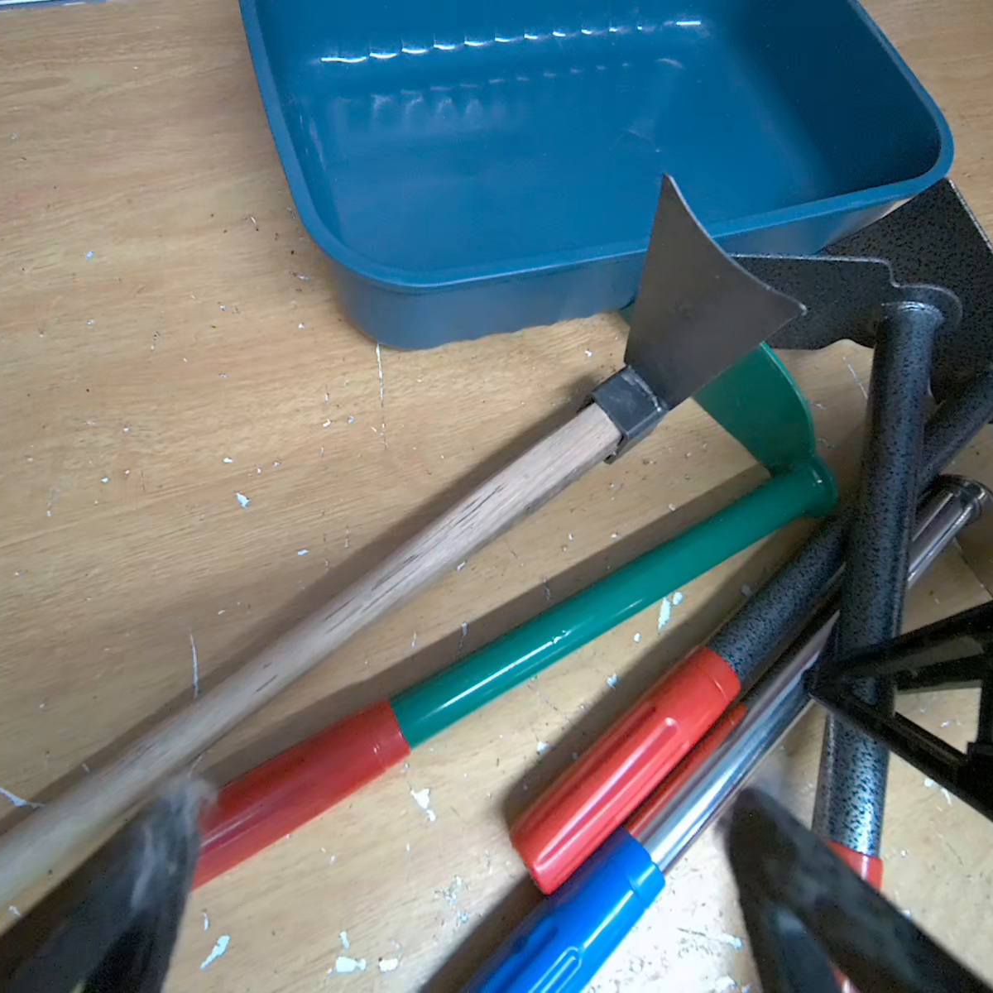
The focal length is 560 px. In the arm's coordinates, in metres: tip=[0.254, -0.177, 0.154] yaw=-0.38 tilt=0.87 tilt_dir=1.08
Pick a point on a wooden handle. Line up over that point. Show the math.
Wooden handle: at (323, 626)
Spot straight below the gripper: (397, 775)
Gap right in the image ≈ -0.033 m
Gap up in the image ≈ 0.053 m
Image right, in the arm's axes = (cos(yaw), sin(yaw)) = (cos(-0.38), sin(-0.38)) = (0.929, -0.371)
Image up, in the arm's axes = (-sin(yaw), cos(yaw)) = (0.371, 0.929)
Move = gap right · image right + gap up · image up = -0.033 · (0.929, -0.371) + 0.053 · (0.371, 0.929) = (-0.011, 0.061) m
Goal = tip + move = (0.254, -0.177) + (-0.011, 0.061) = (0.243, -0.116) m
Distance to move = √((-0.011)² + 0.061²) = 0.062 m
Lined up to begin with (within 0.02 m)? 0.062 ≥ 0.02, so no
